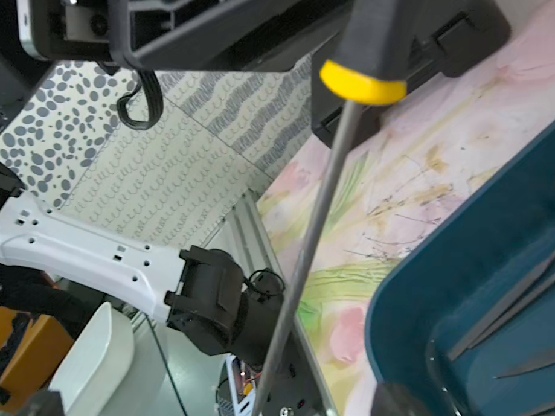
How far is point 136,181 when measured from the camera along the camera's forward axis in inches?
27.19

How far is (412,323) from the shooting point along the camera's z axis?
358mm

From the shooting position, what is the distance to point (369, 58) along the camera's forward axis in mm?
86

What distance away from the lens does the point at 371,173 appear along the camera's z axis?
0.525m

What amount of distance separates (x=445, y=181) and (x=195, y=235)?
47.8cm

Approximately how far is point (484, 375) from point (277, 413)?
0.202 metres

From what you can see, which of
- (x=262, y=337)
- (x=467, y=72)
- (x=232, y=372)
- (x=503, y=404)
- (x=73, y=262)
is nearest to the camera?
(x=503, y=404)

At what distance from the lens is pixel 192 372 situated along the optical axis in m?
0.593

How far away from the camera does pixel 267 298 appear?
53.8cm

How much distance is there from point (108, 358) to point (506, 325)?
61.9 cm

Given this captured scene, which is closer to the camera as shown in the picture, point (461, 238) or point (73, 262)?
point (461, 238)

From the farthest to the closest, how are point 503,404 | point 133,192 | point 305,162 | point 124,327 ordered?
point 124,327, point 133,192, point 305,162, point 503,404

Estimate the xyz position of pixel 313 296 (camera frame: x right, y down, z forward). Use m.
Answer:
(0.036, 0.094, 0.496)

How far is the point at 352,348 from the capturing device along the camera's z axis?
1.392ft

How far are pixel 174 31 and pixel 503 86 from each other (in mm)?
432

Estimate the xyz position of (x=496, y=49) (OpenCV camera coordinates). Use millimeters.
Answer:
(227, -159, 464)

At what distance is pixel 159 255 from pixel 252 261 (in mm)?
226

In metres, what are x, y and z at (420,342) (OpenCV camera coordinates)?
(0.111, 0.100, 0.361)

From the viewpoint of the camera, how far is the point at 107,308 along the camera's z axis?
2.644 feet

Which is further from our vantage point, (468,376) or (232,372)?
(232,372)

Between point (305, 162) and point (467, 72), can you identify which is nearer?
point (467, 72)

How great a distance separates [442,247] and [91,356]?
0.711m

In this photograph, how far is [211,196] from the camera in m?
0.749
